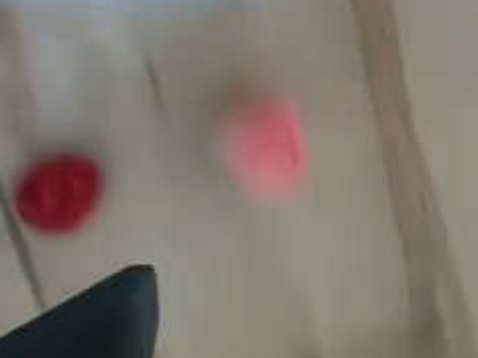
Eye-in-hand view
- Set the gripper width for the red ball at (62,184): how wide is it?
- I'd estimate 2.4 cm.
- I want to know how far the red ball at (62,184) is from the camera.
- 18.7 cm or so.
